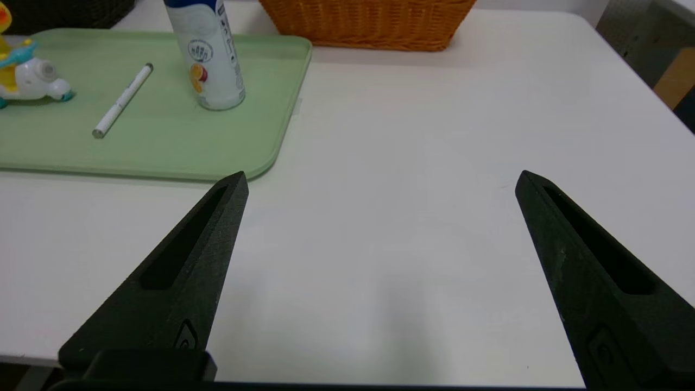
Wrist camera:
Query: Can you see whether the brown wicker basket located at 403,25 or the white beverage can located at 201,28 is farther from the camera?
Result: The brown wicker basket.
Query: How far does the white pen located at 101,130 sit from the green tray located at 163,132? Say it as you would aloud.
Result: Fifty-six millimetres.
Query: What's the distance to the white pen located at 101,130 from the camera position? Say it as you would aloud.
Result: Three hundred thirty-six millimetres.
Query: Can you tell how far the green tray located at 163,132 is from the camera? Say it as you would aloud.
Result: Three hundred forty-seven millimetres.
